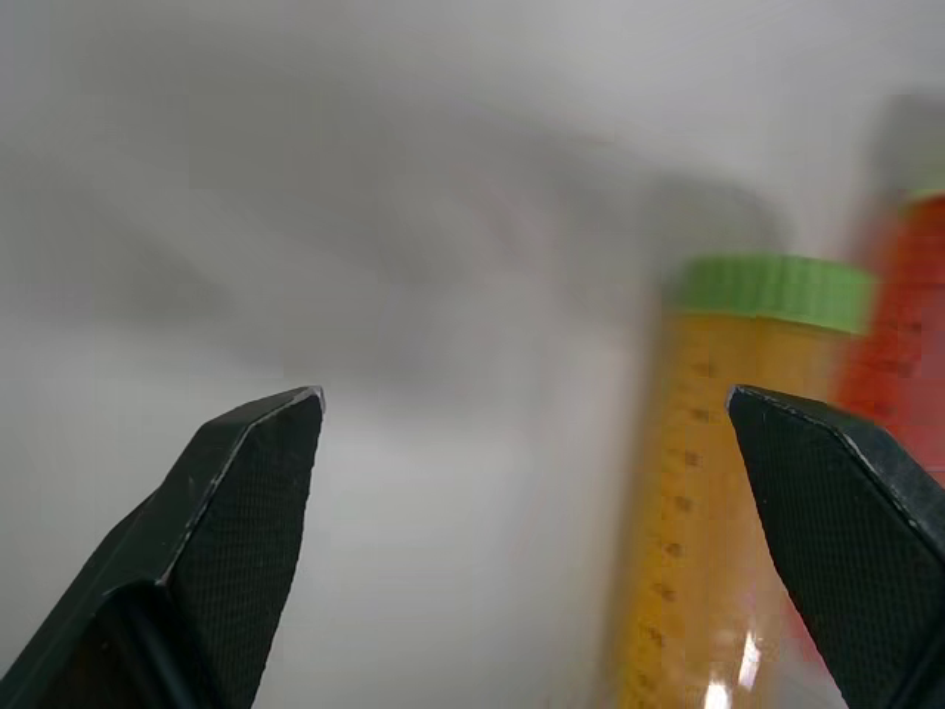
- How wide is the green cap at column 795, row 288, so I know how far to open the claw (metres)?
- 0.014 m
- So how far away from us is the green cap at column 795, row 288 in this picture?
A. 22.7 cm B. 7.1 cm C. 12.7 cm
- C
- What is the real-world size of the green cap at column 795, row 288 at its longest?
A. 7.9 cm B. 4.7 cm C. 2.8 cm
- B
